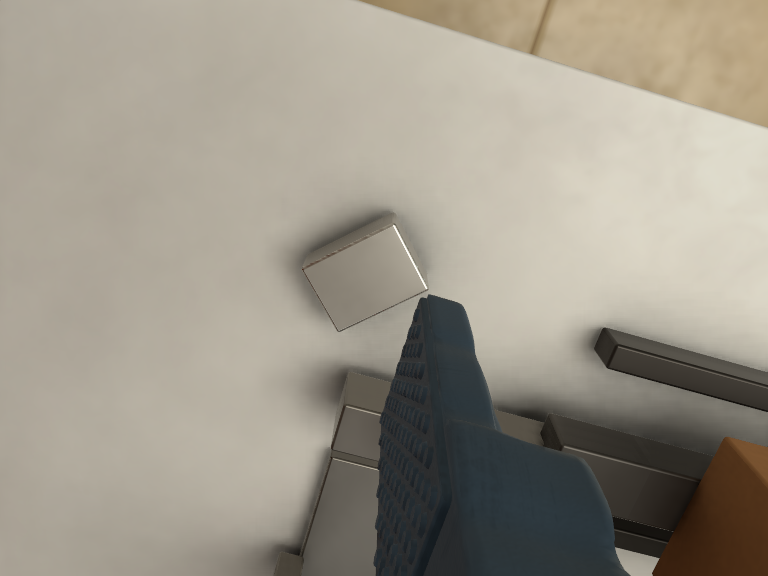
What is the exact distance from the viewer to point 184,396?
43.0 centimetres

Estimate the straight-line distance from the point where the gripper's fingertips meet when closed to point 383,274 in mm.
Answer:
228

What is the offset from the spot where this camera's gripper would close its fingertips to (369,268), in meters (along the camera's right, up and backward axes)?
(-0.011, 0.026, -0.226)

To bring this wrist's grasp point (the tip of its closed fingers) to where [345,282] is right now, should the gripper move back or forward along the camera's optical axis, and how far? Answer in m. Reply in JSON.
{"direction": "forward", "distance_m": 0.229}

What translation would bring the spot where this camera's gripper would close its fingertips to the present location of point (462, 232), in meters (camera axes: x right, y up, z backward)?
(0.044, 0.048, -0.247)

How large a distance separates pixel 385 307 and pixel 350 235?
0.047 meters

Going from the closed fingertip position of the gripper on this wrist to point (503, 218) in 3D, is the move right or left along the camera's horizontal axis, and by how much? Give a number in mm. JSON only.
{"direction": "right", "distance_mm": 68}

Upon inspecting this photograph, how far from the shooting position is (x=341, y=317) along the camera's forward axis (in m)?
0.380

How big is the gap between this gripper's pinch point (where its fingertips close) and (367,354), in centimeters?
27.6

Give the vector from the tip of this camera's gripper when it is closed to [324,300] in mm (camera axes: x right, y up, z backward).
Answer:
(-37, 8, -233)

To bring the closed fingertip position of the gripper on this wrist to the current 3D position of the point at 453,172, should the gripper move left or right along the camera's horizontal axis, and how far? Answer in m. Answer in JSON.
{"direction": "right", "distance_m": 0.037}

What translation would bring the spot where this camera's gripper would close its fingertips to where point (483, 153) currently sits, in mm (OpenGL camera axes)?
(54, 92, -231)

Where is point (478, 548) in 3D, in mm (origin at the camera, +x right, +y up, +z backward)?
(9, -26, -65)

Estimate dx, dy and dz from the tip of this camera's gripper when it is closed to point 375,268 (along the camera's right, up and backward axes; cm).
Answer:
(-0.8, 2.6, -22.6)

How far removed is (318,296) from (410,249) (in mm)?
59

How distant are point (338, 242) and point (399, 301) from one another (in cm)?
5.0

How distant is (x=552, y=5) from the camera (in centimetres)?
106.5

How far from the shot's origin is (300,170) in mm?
380

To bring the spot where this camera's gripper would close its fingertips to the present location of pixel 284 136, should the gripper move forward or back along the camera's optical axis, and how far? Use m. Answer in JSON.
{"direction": "forward", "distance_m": 0.230}

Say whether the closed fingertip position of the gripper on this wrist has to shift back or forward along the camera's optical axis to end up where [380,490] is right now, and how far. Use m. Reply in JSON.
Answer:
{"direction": "back", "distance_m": 0.026}
